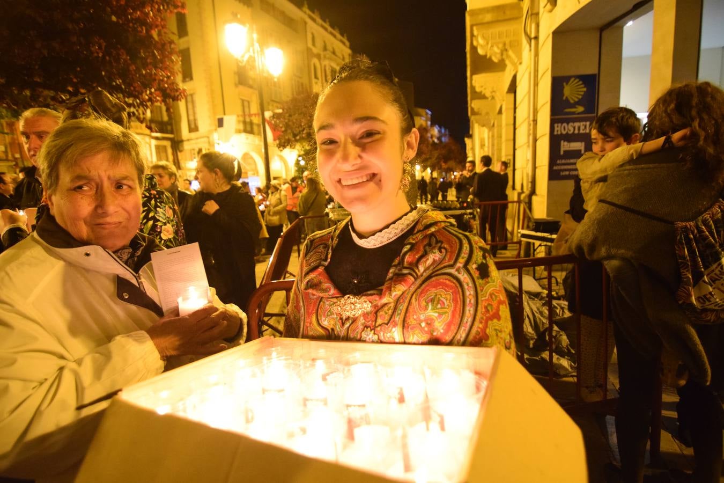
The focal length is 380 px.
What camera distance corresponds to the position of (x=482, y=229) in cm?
872

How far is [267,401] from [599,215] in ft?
6.45

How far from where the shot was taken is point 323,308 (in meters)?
1.46

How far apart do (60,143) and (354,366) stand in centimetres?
142

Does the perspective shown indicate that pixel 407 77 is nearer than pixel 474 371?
No

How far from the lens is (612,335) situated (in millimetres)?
2939

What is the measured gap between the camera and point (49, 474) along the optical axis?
1.19 metres

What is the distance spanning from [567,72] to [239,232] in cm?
620

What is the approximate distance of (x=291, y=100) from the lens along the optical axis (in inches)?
950

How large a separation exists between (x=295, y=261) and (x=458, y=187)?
618 centimetres

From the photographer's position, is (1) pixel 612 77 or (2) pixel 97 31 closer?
(2) pixel 97 31

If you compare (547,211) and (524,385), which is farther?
(547,211)

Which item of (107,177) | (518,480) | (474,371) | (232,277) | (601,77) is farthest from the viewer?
(601,77)

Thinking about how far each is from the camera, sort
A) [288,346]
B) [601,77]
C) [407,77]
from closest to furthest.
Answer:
[288,346]
[601,77]
[407,77]

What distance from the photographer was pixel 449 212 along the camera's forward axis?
614 cm

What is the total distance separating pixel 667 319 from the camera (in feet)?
5.95

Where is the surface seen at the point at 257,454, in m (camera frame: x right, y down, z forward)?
(-0.20, 0.42, 0.74)

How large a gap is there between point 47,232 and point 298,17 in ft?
148

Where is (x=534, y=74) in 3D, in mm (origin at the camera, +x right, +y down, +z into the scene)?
(3534, -3413, 7777)

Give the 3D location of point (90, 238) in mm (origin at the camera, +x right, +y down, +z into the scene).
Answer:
(-1085, -12, 1519)

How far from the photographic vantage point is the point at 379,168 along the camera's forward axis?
141cm

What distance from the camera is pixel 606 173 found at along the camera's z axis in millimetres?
2752

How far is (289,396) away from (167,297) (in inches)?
31.6
